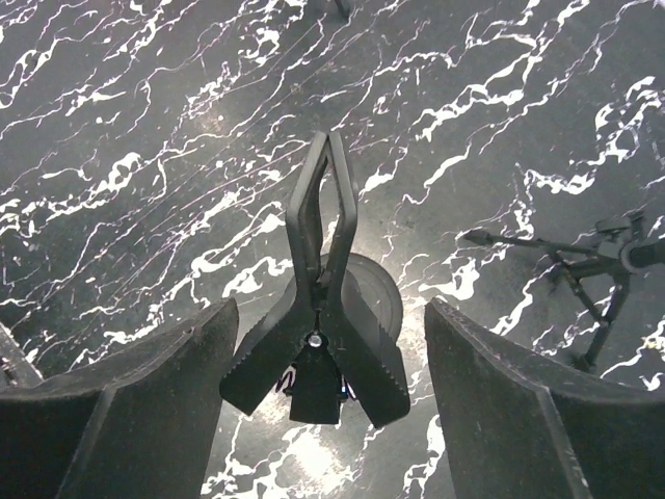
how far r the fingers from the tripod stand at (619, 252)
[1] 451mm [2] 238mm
2
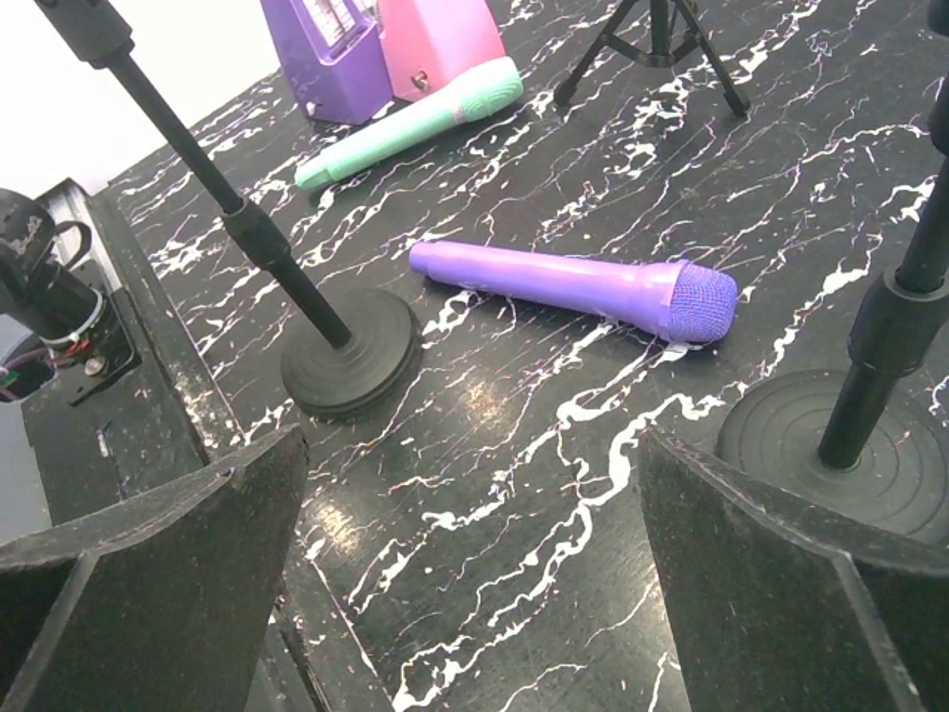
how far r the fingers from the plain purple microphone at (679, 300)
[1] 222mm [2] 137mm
1
